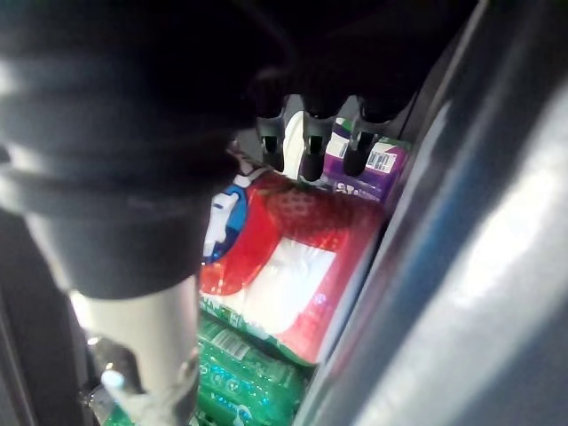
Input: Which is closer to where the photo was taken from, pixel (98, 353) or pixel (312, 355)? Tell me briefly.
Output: Pixel (98, 353) is closest.
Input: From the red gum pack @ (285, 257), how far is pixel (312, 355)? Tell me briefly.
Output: That's roughly 3.6 centimetres.
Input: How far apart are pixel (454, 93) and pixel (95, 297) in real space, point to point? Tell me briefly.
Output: 10.7 centimetres or so.
